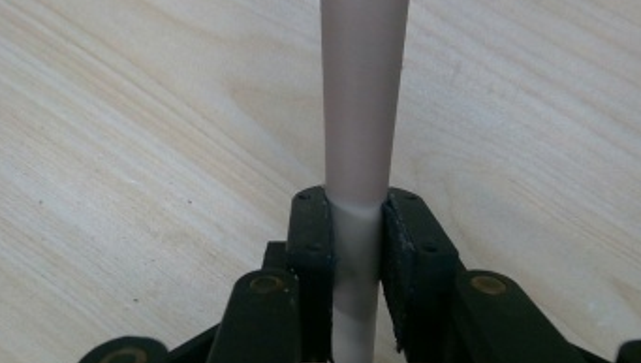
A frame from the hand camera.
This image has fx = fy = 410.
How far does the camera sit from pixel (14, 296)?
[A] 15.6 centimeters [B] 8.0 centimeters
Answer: [A]
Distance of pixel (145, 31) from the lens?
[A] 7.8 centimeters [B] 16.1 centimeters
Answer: [B]
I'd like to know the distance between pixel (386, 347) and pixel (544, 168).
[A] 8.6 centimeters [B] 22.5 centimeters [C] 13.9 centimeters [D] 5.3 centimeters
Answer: [A]
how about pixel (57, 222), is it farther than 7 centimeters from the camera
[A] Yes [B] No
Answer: [A]
